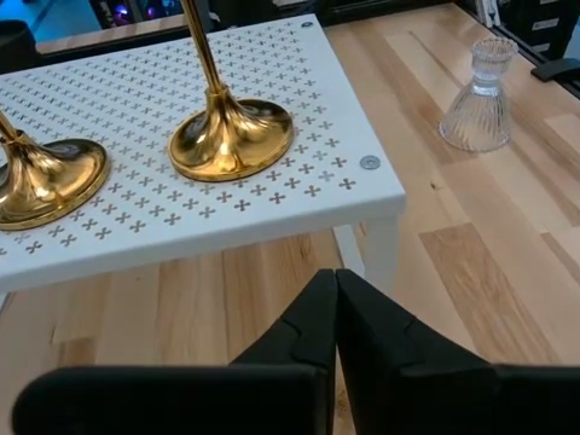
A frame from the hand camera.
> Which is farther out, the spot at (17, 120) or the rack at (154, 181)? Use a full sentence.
Comparing the rack at (154, 181) and the spot at (17, 120), the more distant object is the spot at (17, 120).
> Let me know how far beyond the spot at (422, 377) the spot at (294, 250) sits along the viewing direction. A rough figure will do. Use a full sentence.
The depth offset of the spot at (294, 250) relative to the spot at (422, 377) is 307 millimetres.
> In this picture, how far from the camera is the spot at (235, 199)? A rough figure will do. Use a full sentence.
The estimated depth of the spot at (235, 199) from the camera is 191 millimetres.
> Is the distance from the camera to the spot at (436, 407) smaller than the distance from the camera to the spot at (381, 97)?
yes
